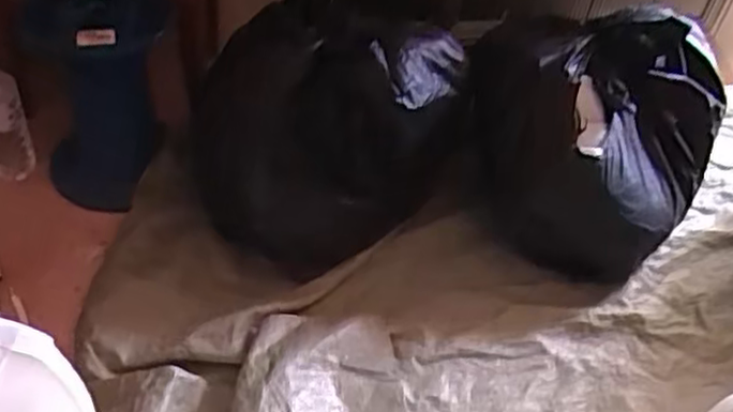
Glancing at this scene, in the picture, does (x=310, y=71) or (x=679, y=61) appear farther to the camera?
(x=679, y=61)

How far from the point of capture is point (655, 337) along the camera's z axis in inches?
42.01

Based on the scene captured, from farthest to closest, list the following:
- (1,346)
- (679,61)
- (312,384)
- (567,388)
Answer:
(679,61) → (567,388) → (312,384) → (1,346)

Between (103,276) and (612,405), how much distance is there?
685 mm

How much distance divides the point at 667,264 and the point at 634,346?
0.587 ft

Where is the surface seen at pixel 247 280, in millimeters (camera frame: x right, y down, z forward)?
(-167, 105, 1018)

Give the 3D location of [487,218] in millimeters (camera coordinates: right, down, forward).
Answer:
(171, 19, 1074)

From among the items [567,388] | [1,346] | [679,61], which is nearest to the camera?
[1,346]

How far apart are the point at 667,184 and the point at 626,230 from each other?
0.351 feet

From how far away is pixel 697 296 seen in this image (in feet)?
3.720

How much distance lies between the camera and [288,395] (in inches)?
33.81

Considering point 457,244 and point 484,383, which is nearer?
point 484,383

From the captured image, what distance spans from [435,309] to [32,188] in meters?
0.630

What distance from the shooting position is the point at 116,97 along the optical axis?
1.014 m

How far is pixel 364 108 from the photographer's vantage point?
94.3 cm

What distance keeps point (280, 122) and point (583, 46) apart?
17.16 inches

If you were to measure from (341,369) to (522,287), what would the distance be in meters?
0.325

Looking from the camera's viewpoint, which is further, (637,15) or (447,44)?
(637,15)

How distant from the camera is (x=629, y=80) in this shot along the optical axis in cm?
106.5

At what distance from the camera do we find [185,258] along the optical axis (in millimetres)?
1038

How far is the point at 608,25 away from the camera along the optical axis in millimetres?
1115

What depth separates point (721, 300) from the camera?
1.138 m

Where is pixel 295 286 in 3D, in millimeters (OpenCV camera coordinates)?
(-100, 113, 1026)
